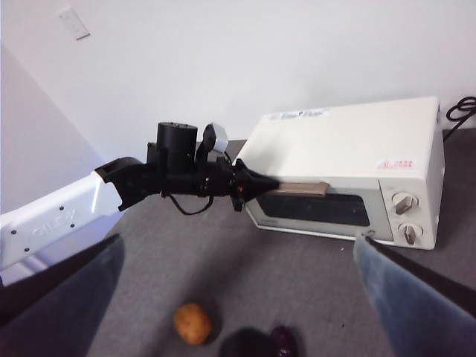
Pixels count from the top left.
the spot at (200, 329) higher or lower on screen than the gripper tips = lower
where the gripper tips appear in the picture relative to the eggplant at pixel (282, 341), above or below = above
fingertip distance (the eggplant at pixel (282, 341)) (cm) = 4
